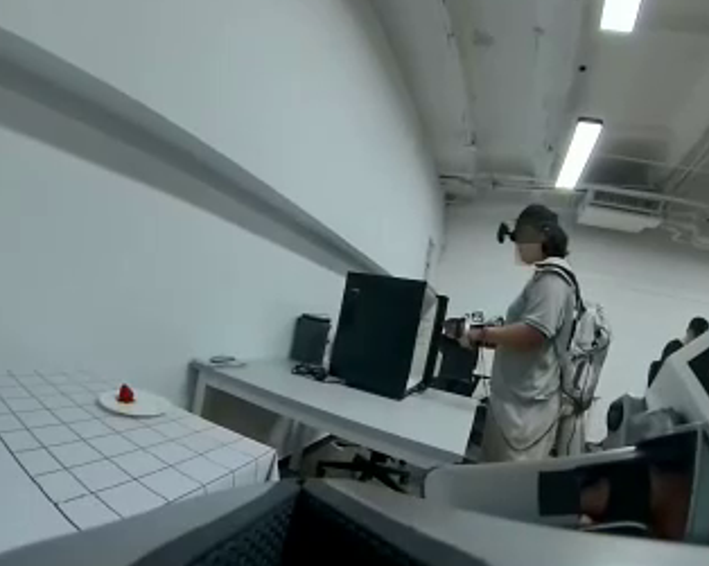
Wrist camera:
Tell me the distance from the viewpoint to the person at column 534, row 334. Report lengths in metres.
Answer: 1.23 m.
Of the spot at column 506, row 154 and the spot at column 425, row 57, which is a longer way from the camera?
Answer: The spot at column 506, row 154.
How far is the spot at column 567, row 195 from me, looking through this camera (metres)?
Answer: 4.29 m.
What's the range from the camera to the spot at column 156, row 382 (metres)?
Answer: 0.99 m.
Find the distance between the spot at column 156, row 382 and the person at column 534, row 334. Report lengths in metres.
Answer: 1.37 m.
the spot at column 330, row 269 vs the spot at column 141, row 321, which is further away
Answer: The spot at column 330, row 269.
